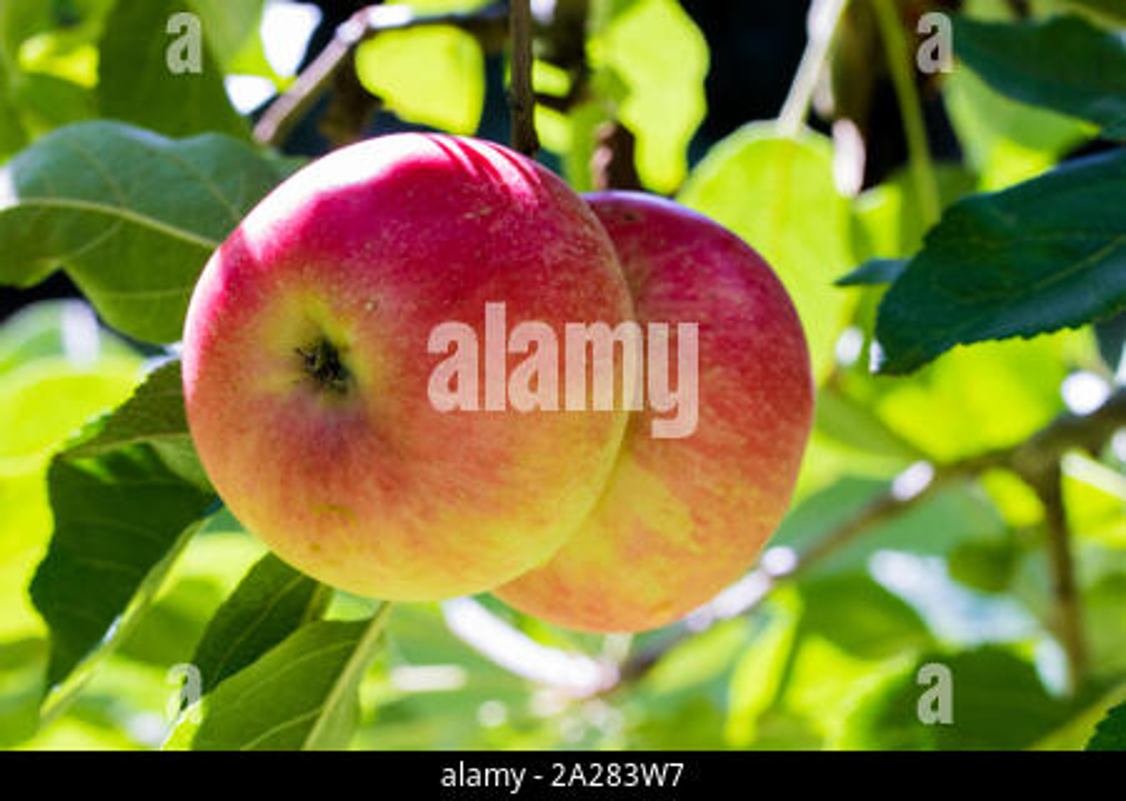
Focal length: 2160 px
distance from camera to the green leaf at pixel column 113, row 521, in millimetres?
361 mm

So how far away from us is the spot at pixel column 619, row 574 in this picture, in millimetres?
337 mm

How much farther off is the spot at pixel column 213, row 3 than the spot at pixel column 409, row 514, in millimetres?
89 mm

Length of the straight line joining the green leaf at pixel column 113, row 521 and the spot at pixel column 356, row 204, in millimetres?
84 mm

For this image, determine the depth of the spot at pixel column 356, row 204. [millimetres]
309 mm

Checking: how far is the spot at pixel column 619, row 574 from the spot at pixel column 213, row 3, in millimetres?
138 mm

